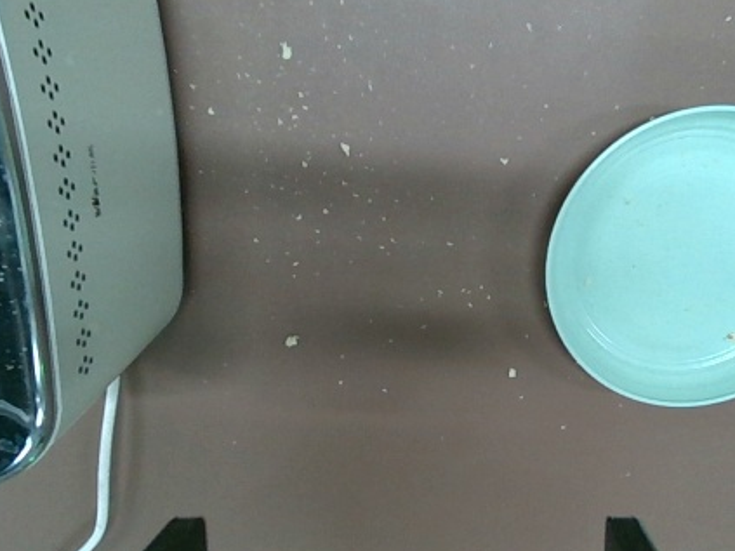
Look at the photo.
Camera stays still; the toaster moves. Right or left to be horizontally centred? Format: JSON
=> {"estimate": "right"}
quick check: the mint-green plate at (706, 238) to the left of gripper? Format: JSON
=> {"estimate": false}
If the gripper moves 6 in straight forward, do its fingertips overshoot the position level with the toaster? Format: JSON
=> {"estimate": true}
To steer the gripper away from the mint-green plate at (706, 238), which vertical direction in the image is correct? Format: JSON
=> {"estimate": "down"}
If the mint-green plate at (706, 238) is the reference, is the toaster closer to the camera or farther away? Format: JSON
=> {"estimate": "closer"}
